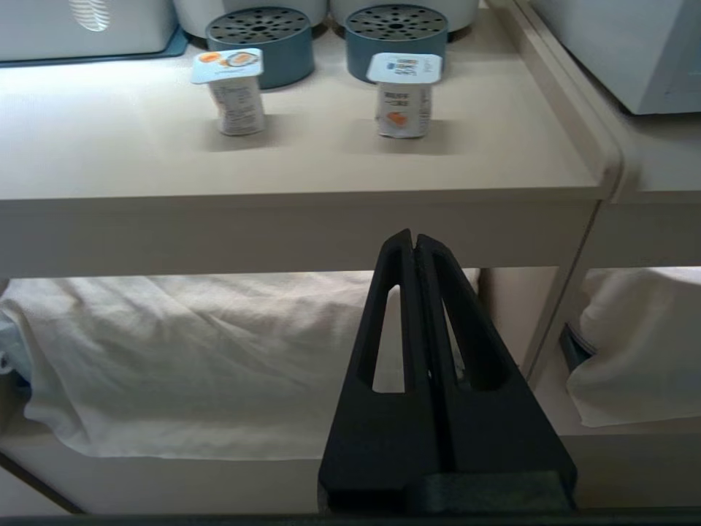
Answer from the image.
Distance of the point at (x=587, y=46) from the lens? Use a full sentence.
From the viewpoint of this photo, the point at (x=587, y=46) is 20.5 in away.
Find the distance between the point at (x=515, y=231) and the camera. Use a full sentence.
From the viewpoint of this photo, the point at (x=515, y=231) is 16.9 in away.
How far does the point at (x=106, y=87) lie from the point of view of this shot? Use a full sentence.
The depth of the point at (x=106, y=87) is 22.3 in.
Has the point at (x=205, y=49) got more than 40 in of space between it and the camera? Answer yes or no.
no
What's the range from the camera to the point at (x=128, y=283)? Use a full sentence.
Seen from the camera, the point at (x=128, y=283) lies at a depth of 29.9 in.
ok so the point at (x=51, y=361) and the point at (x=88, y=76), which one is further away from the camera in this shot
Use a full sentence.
Of the point at (x=51, y=361) and the point at (x=88, y=76), the one farther from the camera is the point at (x=51, y=361).
